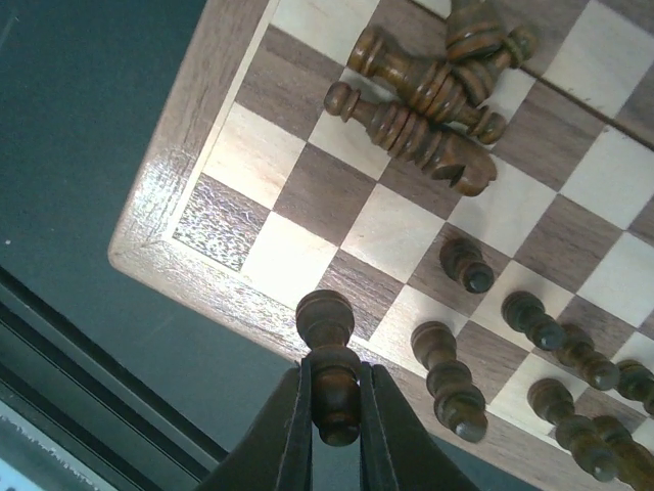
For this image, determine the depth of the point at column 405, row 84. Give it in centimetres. approximately 13.0 cm
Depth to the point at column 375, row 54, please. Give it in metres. approximately 0.128 m
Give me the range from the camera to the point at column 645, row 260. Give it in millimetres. approximately 154 mm
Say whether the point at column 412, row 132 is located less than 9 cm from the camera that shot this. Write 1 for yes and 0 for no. 0
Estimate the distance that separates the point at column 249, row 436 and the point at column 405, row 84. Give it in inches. approximately 4.5 in
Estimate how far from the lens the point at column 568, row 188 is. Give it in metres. approximately 0.148 m
